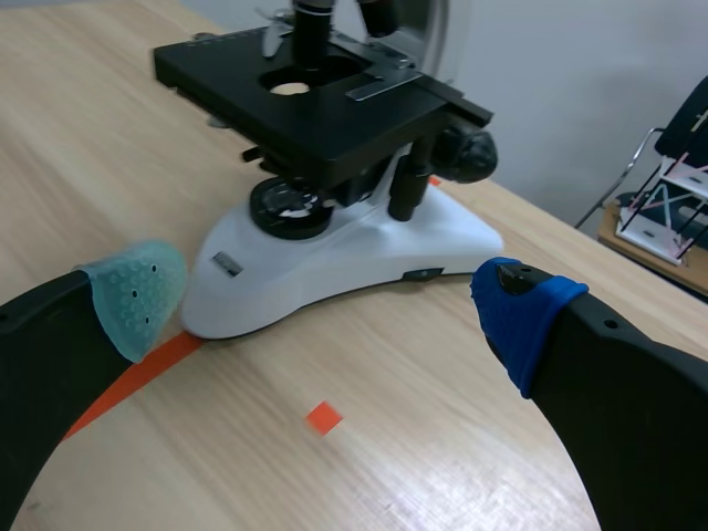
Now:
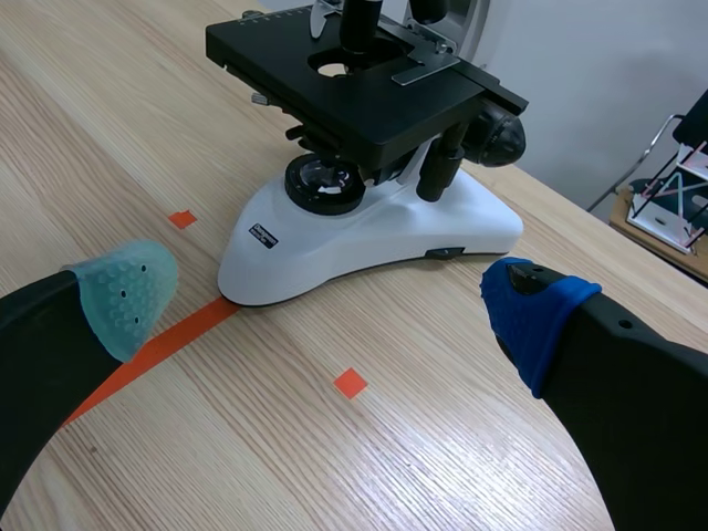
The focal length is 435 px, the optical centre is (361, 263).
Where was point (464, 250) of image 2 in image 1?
[442, 271]
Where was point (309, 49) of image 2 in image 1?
[260, 68]
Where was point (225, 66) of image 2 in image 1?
[174, 89]
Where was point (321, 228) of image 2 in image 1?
[287, 253]
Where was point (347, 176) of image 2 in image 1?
[315, 199]
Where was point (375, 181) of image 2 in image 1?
[342, 203]
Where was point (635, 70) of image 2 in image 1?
[613, 86]
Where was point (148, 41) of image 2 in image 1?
[120, 73]
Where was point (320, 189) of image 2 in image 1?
[284, 213]
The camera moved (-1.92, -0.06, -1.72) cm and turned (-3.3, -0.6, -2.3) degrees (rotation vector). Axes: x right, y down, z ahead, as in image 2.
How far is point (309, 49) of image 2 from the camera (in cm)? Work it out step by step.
Same point in image 1: (260, 68)
Lens distortion: small
Without the rotation = (260, 68) rotated by (3.3, 0.6, 2.3) degrees = (271, 34)
Shift in x = 271 - 309 = -38 px
Pixels from centre = 271 - 361 = -90 px
Depth = (focal length * move right - pixels from centre * move ahead) / shift = (435 * (-1.92) - (-90) * (-1.72)) / (-38) = (-835.2 - 154.8) / (-38) = -990 / (-38) = 26.1 cm
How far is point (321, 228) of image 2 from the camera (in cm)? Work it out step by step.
Same point in image 1: (287, 253)
Lens distortion: small
Without the rotation = (287, 253) rotated by (3.3, 0.6, 2.3) degrees = (292, 225)
Shift in x = 292 - 321 = -29 px
Pixels from centre = 292 - 361 = -69 px
Depth = (focal length * move right - pixels from centre * move ahead) / shift = (435 * (-1.92) - (-69) * (-1.72)) / (-29) = (-835.2 - 118.68) / (-29) = -953.88 / (-29) = 32.9 cm
